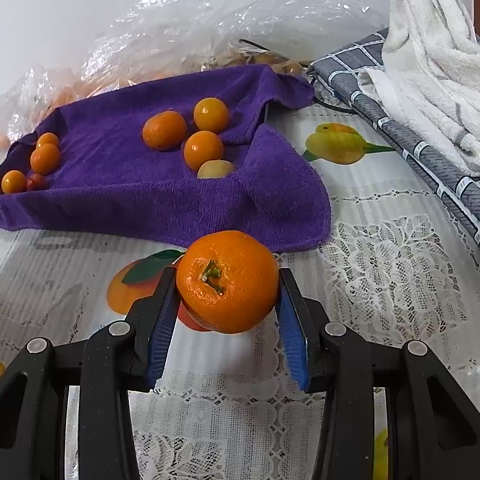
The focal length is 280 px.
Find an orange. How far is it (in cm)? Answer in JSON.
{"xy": [228, 280], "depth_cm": 9.6}
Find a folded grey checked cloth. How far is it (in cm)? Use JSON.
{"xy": [463, 185], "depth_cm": 12.6}
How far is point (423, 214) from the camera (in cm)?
15.0
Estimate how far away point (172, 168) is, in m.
0.229
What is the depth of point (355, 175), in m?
0.189
